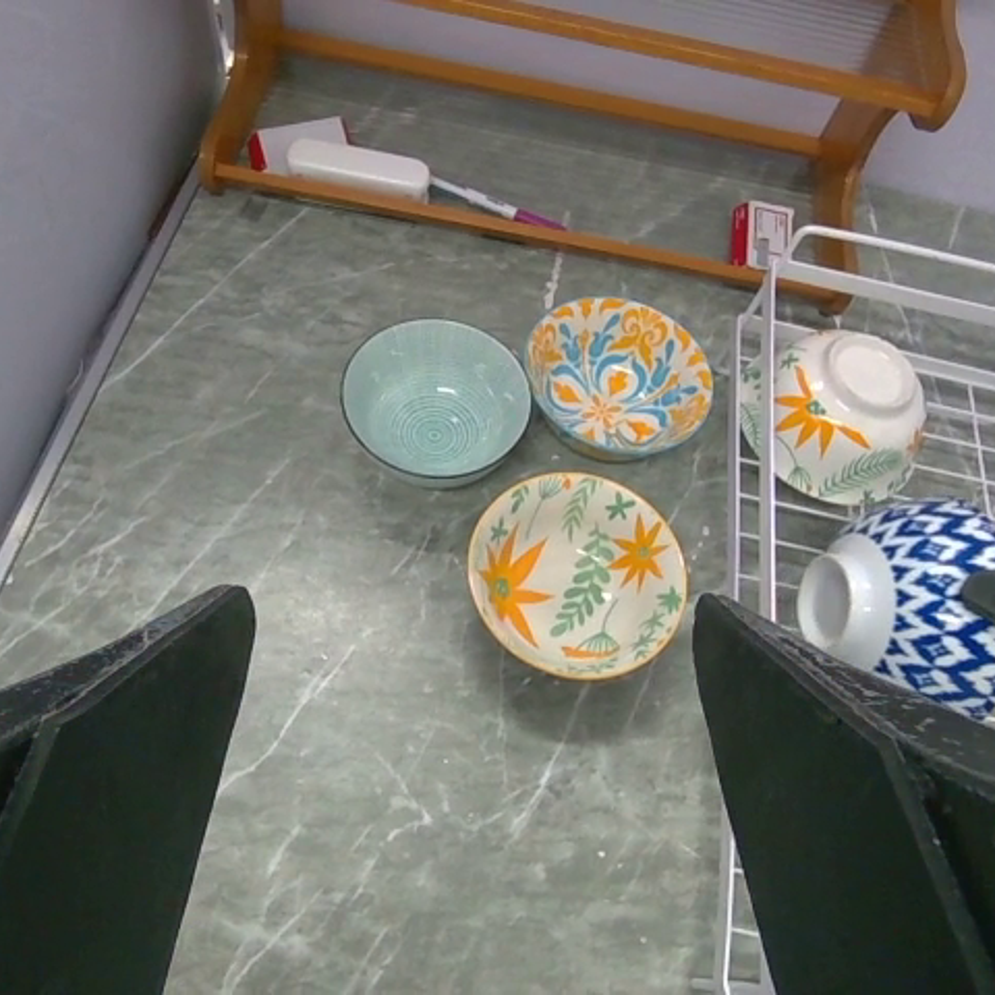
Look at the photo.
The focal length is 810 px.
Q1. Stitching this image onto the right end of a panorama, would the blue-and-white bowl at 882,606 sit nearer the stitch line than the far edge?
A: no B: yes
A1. A

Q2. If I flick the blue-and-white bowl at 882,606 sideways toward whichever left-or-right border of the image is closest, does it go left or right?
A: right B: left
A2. A

